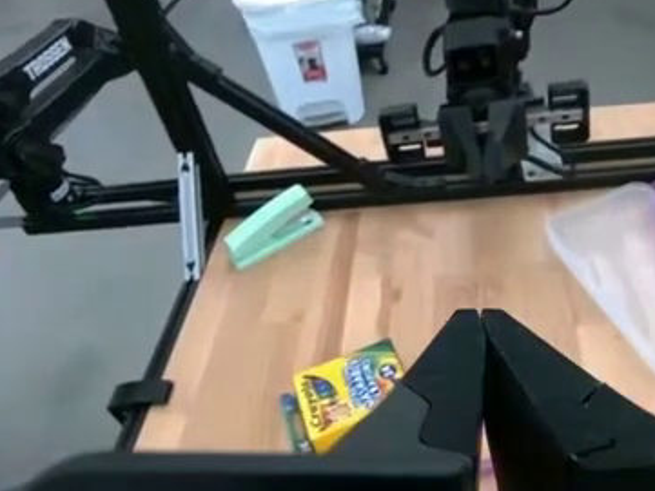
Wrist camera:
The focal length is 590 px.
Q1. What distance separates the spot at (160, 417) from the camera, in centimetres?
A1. About 59.0 centimeters from the camera.

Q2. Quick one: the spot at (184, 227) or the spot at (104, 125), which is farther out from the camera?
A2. The spot at (104, 125) is further.

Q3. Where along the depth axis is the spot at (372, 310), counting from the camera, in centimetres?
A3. 62.3 centimeters or so.

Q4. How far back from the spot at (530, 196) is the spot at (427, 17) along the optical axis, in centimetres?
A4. 239.3 centimeters.

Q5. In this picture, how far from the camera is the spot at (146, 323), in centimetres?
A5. It's 184.9 centimeters away.

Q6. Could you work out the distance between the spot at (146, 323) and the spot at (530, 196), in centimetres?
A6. About 142.4 centimeters, straight-line.

